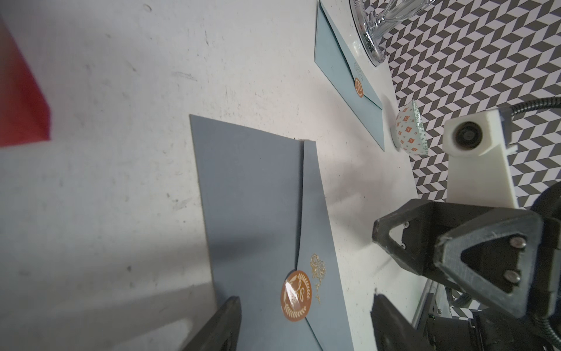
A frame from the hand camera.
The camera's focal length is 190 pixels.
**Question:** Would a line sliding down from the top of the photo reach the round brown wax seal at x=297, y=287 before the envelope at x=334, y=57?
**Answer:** no

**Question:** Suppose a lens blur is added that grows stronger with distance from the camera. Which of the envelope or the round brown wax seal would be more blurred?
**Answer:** the envelope

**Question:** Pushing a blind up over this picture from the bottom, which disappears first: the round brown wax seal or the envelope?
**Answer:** the round brown wax seal

